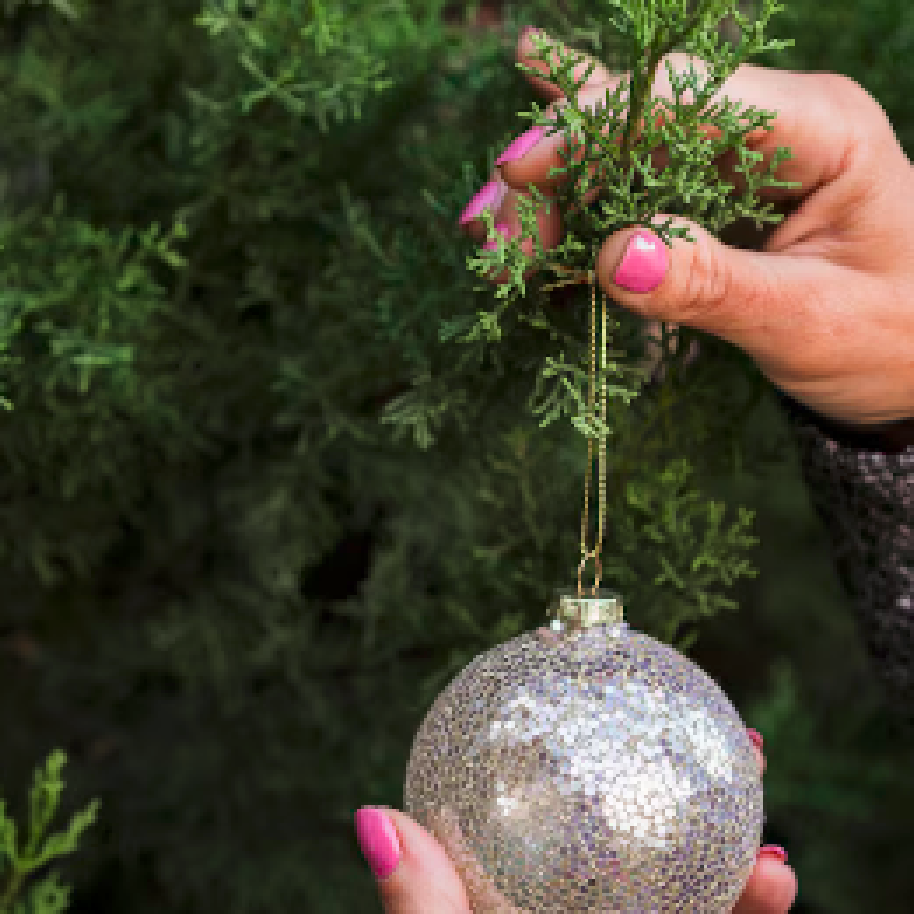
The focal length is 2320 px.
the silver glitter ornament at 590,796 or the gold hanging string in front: silver glitter ornament
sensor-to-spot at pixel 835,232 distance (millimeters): 552
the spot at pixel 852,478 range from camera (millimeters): 596
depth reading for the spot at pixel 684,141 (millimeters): 467
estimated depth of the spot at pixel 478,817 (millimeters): 494
